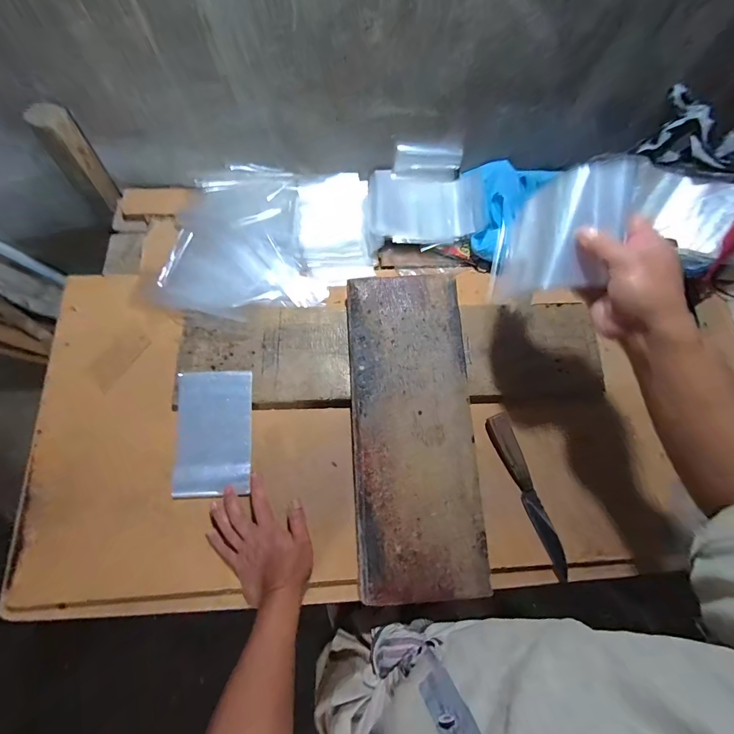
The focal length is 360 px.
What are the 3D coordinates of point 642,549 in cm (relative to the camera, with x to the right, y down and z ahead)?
(39.8, 26.3, 51.9)

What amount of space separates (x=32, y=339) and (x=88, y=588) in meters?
0.964

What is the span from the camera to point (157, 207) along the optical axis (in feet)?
2.279

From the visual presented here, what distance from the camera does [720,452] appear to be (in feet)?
1.065

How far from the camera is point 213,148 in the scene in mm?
622

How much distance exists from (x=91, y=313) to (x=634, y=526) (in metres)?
0.930

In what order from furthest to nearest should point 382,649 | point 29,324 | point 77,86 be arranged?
1. point 29,324
2. point 77,86
3. point 382,649

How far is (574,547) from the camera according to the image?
21.60 inches

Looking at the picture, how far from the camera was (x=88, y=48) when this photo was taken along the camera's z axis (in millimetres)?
476

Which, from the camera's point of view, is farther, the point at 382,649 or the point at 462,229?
the point at 462,229

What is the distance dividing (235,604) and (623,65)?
979 mm

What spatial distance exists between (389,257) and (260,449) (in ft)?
1.360

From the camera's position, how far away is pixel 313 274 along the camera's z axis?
65.3 centimetres

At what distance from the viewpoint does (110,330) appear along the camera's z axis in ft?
2.024

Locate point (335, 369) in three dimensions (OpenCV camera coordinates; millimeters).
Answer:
(-52, 3, 587)

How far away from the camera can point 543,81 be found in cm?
52.9

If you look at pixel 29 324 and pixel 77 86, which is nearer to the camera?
pixel 77 86

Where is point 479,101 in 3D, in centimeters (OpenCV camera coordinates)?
(17.2, -40.6, 55.1)

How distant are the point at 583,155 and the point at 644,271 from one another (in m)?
0.497

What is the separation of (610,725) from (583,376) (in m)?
0.468

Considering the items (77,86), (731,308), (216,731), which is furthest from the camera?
(731,308)

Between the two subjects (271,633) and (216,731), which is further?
(271,633)

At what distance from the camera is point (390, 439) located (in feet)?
1.758
